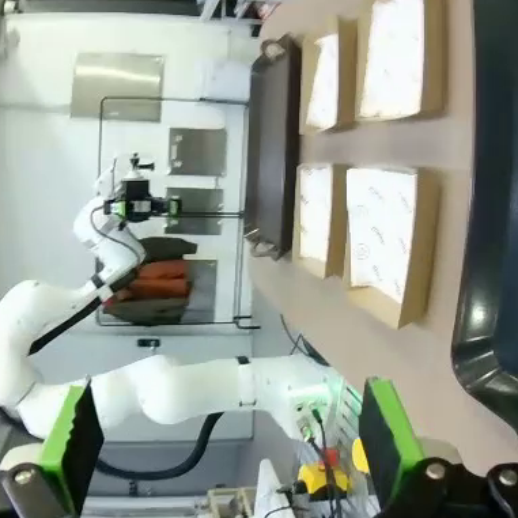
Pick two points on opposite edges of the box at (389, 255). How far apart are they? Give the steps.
True size: about 14.9 cm
Opposite edges: (387, 322), (393, 169)
Size in the image = sqrt((393 - 387)^2 + (322 - 169)^2) = 153 px
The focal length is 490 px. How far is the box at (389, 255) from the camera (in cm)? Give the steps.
Depth = focal length * true size / size in the image = 490 * 14.9 / 153 = 47.7 cm
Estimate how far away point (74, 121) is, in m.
4.10
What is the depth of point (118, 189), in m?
0.98
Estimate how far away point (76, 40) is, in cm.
398.5
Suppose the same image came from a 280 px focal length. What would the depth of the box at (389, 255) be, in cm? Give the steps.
Depth = focal length * true size / size in the image = 280 * 14.9 / 153 = 27.3 cm
